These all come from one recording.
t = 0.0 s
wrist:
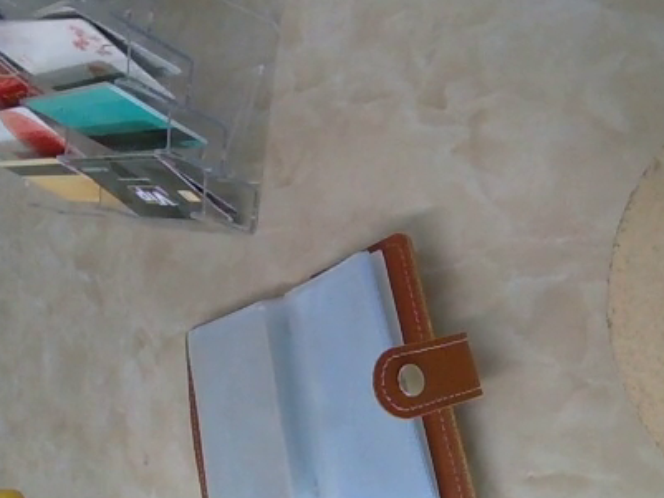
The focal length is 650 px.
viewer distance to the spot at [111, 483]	0.390 m.
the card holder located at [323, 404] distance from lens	0.262 m.
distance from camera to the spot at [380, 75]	0.273 m.
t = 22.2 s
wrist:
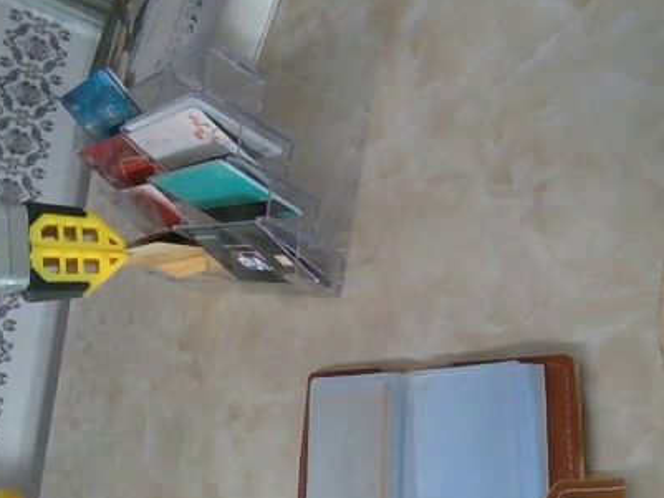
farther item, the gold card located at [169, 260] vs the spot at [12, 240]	The gold card located at [169, 260].
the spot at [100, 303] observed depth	0.633 m.
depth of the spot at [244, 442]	0.390 m.
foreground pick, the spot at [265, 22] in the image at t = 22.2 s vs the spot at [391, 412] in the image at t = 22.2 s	The spot at [391, 412] in the image at t = 22.2 s.
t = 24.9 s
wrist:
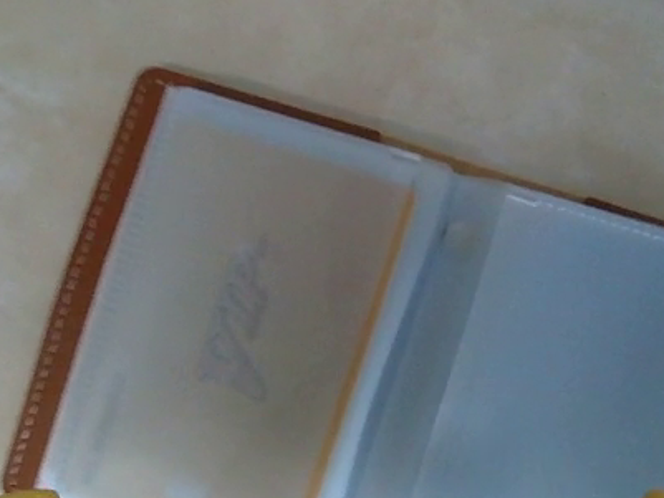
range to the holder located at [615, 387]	0.123 m.
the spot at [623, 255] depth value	0.124 m.
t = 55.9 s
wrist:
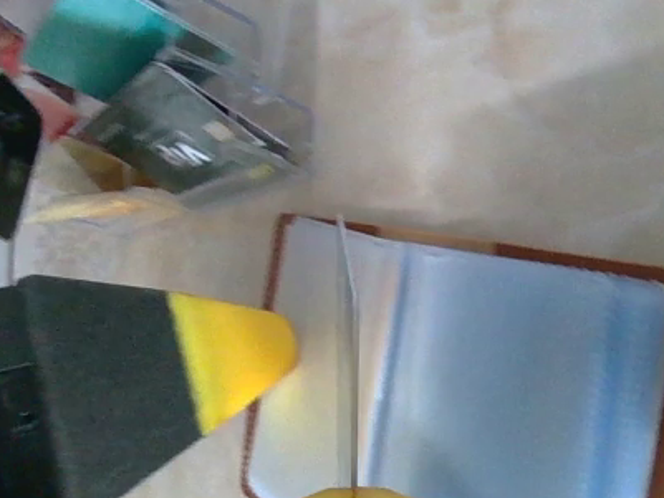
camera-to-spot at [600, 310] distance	0.121 m.
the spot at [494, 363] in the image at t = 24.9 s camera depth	0.127 m.
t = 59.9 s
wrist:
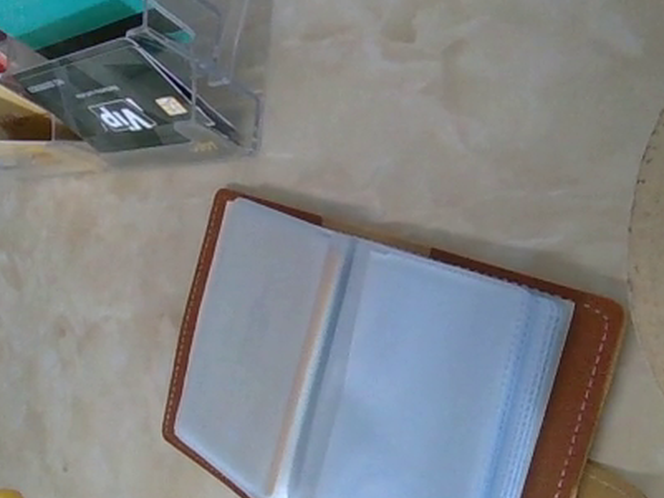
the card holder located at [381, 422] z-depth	0.187 m.
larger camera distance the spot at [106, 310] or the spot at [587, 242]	The spot at [106, 310].
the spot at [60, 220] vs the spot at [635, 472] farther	The spot at [60, 220].
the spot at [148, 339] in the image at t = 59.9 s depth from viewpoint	0.282 m.
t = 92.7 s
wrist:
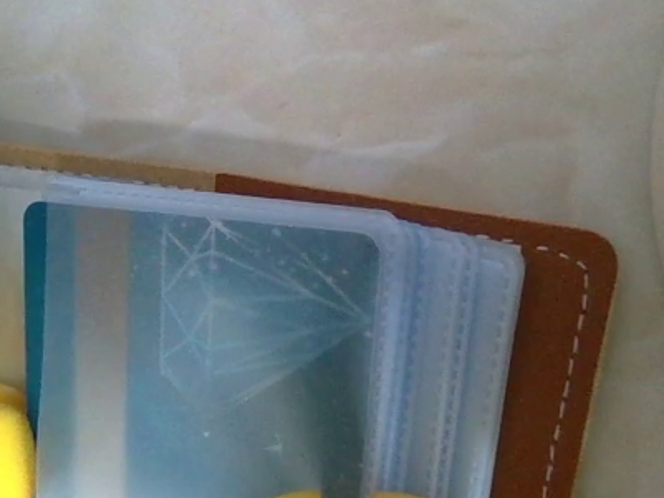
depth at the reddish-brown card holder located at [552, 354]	0.083 m.
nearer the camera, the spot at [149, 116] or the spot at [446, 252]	The spot at [446, 252].
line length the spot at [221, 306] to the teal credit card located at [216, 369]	0.009 m.
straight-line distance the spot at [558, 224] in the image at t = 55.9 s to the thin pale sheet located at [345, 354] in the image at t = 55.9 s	0.072 m.
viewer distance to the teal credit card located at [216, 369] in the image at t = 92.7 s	0.093 m.
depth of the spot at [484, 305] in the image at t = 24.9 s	0.128 m.
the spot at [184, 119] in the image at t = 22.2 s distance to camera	0.333 m.
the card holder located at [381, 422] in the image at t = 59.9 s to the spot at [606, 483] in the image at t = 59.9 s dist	0.063 m.
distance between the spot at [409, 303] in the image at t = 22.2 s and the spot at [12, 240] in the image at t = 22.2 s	0.197 m.
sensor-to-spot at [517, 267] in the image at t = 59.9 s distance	0.177 m.
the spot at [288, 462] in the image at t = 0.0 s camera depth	0.272 m.
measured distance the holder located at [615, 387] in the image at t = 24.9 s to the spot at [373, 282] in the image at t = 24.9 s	0.051 m.
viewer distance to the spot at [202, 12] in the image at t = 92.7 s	0.101 m.
